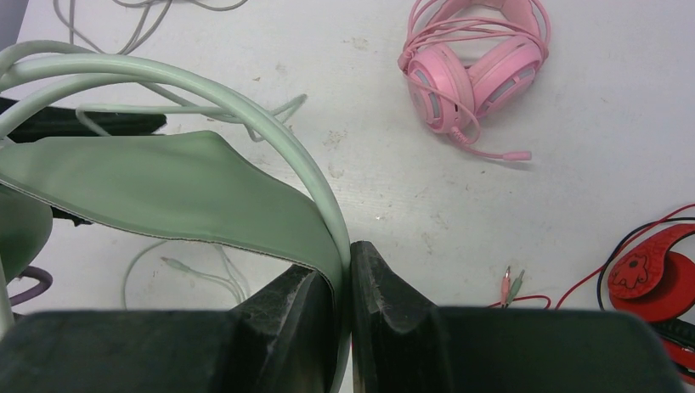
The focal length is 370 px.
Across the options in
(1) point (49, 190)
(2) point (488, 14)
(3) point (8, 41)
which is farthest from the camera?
(3) point (8, 41)

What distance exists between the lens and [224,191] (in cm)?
10.9

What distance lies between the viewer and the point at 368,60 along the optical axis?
0.524 metres

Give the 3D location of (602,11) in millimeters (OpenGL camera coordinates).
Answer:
(337, 244, -481)

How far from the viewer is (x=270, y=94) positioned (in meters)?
0.541

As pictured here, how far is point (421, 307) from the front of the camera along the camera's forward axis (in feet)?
0.251

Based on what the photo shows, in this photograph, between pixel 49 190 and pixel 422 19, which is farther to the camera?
pixel 422 19

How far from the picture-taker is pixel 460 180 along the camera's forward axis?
48.3cm

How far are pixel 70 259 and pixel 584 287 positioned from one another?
28.38 inches

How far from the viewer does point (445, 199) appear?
483 millimetres

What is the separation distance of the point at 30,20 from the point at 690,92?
3.279 ft

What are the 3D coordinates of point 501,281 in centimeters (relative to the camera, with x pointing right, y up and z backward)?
(19.2, -10.6, -45.8)

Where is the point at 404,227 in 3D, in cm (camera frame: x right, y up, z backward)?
(7.4, -4.1, -48.6)

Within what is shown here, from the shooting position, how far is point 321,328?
98 mm

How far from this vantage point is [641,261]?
385mm

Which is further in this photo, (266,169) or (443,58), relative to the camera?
(266,169)

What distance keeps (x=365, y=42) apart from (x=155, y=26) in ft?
1.121

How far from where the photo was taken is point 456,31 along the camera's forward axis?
1.408ft

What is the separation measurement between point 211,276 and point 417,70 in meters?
0.388

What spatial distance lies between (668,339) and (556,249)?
13.4 centimetres

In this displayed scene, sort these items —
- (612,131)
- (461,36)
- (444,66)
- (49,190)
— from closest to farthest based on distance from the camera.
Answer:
(49,190) < (444,66) < (461,36) < (612,131)

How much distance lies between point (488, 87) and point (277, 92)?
0.293 m
